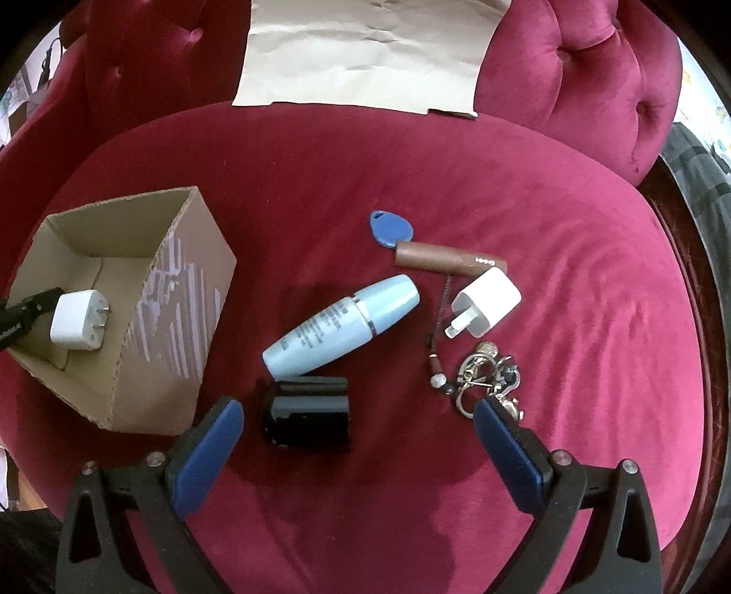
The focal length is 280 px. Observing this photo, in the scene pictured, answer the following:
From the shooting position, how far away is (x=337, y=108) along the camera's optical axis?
0.256 metres

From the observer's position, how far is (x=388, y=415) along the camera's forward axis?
0.474 feet

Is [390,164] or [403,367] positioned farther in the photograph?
[390,164]

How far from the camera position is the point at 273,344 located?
0.142 meters

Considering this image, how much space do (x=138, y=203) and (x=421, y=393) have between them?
0.199 m

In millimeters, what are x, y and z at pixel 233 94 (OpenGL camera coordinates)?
(-192, 334, -293)

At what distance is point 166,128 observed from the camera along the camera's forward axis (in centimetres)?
26.2

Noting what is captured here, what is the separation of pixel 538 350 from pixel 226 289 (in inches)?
8.23

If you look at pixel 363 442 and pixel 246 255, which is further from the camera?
pixel 246 255

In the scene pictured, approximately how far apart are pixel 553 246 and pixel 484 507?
203 millimetres

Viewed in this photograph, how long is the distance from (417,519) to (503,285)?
140 mm

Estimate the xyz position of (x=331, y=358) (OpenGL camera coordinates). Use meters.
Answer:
(-0.015, -0.022, -0.142)

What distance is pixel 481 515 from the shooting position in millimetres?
122

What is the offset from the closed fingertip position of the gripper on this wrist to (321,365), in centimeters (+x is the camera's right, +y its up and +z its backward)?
(-2.1, 1.1, -1.4)

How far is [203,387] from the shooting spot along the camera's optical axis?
0.144m

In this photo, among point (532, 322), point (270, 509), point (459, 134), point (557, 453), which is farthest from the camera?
point (459, 134)

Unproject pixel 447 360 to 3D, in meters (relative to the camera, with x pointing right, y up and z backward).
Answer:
(0.050, -0.026, -0.156)

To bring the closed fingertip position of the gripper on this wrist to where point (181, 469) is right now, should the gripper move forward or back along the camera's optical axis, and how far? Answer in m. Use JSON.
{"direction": "back", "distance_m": 0.071}

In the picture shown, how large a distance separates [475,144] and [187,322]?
0.301 m

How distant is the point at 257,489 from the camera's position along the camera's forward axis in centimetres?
12.5

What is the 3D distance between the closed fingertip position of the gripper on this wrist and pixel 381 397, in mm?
22

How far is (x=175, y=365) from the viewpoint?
11.6 cm

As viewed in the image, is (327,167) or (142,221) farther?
(327,167)

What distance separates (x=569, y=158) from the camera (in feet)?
0.848

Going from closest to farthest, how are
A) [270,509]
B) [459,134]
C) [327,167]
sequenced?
[270,509], [327,167], [459,134]

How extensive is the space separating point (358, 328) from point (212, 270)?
9.0 centimetres

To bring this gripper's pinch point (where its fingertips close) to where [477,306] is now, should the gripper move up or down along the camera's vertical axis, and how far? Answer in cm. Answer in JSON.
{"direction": "up", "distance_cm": 4.2}
